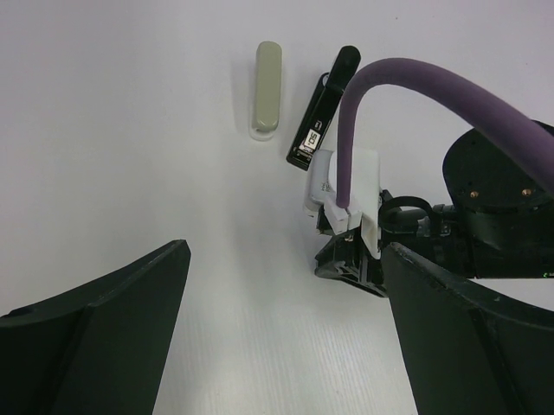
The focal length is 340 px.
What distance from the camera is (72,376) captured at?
71mm

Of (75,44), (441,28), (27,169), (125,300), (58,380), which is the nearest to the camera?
(58,380)

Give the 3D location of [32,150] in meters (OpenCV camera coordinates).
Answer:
(-0.248, -0.058, 0.333)

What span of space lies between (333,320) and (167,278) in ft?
0.878

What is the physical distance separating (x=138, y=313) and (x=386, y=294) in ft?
0.812

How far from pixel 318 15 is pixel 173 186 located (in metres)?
0.338

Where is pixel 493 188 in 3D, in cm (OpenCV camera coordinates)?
(11.2, -1.0, 17.6)

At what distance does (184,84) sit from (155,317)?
0.347m

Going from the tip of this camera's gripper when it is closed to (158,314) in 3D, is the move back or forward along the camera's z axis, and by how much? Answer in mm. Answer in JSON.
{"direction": "back", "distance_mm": 33}

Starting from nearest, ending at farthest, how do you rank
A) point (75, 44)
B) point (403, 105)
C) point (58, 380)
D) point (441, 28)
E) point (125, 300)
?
1. point (58, 380)
2. point (125, 300)
3. point (75, 44)
4. point (403, 105)
5. point (441, 28)

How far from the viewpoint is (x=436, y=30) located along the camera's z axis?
1.801 feet

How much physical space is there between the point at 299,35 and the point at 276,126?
18.4 cm

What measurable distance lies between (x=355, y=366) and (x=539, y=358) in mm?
323

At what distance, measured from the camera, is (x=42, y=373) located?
0.063 metres

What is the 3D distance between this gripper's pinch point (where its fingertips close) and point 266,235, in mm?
218

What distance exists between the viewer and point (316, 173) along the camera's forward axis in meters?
0.213

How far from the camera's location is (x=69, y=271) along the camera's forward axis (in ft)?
1.012

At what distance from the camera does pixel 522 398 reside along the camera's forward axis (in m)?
0.065

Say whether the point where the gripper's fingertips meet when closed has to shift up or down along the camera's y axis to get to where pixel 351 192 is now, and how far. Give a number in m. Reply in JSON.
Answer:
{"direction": "up", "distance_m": 0.029}

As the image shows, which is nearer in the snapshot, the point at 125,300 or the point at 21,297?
the point at 125,300

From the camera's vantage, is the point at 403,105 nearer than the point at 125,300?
No

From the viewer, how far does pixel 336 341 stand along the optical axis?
0.350 metres

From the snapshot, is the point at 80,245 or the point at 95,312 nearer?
the point at 95,312

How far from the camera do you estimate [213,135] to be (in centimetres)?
38.7

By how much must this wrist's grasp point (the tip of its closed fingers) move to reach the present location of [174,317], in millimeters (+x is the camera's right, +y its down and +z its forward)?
(-44, 25, -15)

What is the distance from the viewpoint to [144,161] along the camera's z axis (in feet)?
1.174

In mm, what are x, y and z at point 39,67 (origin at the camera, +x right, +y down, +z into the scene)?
(-262, -152, 361)
